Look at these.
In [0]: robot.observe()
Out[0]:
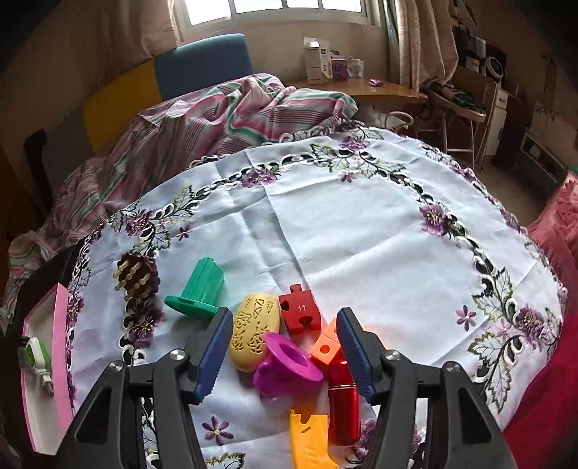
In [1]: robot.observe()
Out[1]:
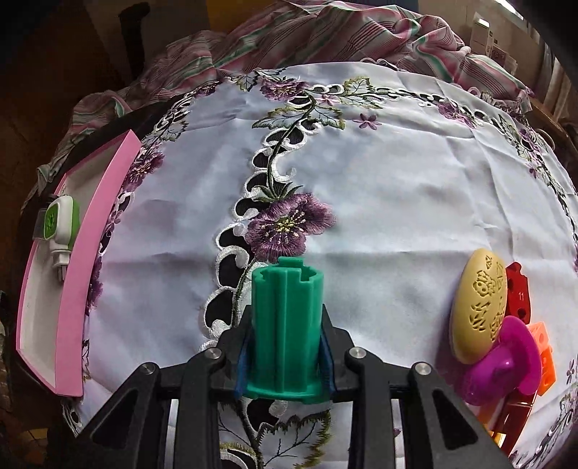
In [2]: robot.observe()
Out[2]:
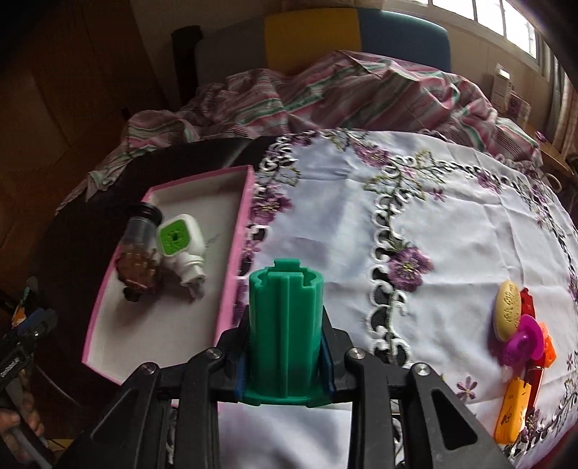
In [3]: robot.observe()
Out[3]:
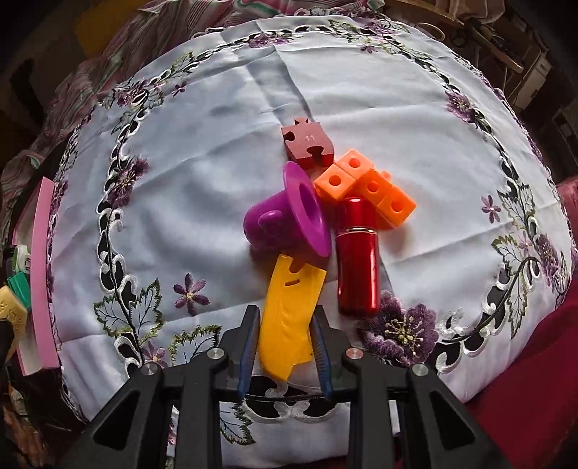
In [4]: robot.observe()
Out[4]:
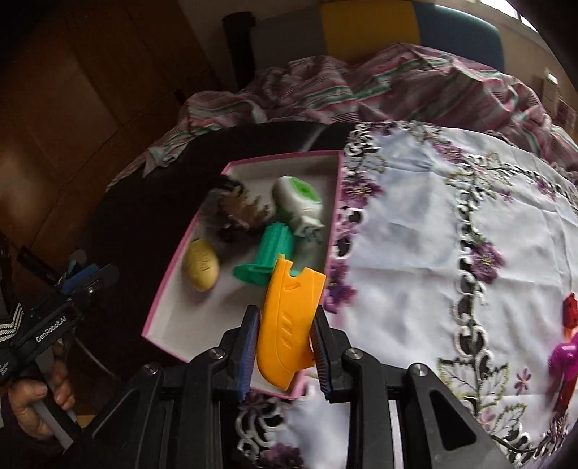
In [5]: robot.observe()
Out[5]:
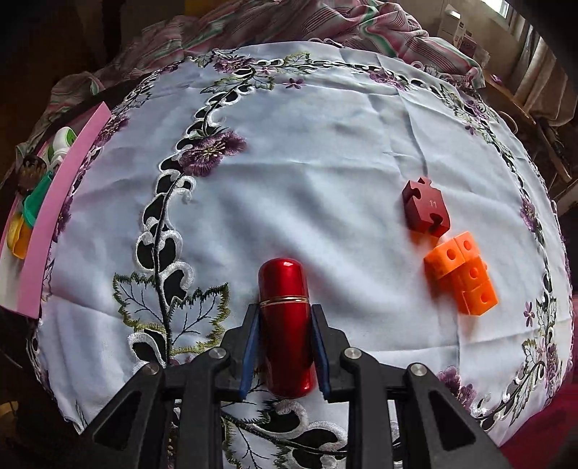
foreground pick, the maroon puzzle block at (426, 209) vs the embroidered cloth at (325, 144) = maroon puzzle block
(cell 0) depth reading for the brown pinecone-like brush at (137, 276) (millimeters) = 218
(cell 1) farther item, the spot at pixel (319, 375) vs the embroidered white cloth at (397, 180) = embroidered white cloth at (397, 180)
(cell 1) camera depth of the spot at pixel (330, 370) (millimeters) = 70
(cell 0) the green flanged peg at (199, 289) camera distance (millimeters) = 204
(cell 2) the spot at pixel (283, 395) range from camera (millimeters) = 77
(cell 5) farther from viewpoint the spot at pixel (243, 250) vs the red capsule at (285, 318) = spot at pixel (243, 250)
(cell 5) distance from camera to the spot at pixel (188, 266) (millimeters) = 135
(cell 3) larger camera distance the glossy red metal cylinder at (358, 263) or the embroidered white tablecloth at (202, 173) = embroidered white tablecloth
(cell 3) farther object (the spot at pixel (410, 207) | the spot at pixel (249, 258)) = spot at pixel (249, 258)
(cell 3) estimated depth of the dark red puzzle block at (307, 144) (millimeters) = 149
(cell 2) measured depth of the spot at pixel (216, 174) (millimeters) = 305
